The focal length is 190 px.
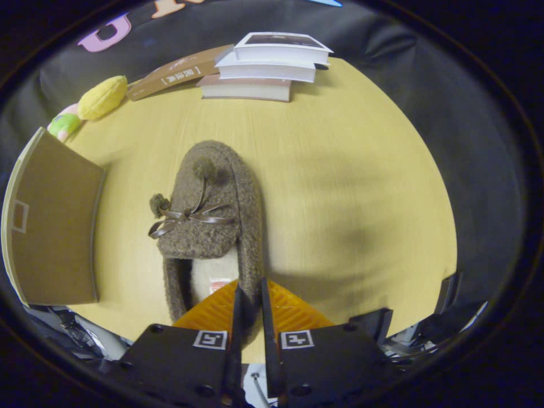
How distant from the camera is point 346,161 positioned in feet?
0.799

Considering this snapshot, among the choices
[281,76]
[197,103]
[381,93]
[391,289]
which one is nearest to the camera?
[391,289]

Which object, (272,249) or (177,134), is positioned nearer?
(272,249)

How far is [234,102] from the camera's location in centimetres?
28.2

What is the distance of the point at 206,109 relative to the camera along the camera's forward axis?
27.8 cm

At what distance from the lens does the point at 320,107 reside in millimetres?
281

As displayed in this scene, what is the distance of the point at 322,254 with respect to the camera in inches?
7.91

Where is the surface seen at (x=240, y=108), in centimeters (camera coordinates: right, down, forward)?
(-5.0, -18.8, 27.6)

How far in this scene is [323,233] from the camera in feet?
0.686

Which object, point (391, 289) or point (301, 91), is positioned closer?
point (391, 289)

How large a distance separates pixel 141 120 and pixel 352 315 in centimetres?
52.4

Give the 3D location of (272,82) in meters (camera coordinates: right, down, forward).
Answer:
(0.007, -0.237, 0.252)

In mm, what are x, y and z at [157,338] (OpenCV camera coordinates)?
(-51, 70, 50)

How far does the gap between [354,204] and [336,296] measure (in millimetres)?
131

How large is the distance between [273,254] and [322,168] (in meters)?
0.141

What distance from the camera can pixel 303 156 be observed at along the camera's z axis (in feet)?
0.795

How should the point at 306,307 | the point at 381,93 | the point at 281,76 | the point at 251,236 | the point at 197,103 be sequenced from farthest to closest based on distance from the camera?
the point at 381,93 > the point at 197,103 > the point at 281,76 > the point at 251,236 > the point at 306,307

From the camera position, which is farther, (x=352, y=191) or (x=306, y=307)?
(x=352, y=191)

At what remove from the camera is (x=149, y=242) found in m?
0.200

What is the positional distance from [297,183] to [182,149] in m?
0.178

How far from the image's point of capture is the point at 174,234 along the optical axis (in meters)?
0.133

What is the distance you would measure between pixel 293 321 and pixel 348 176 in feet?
0.695

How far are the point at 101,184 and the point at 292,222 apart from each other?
12.95 inches
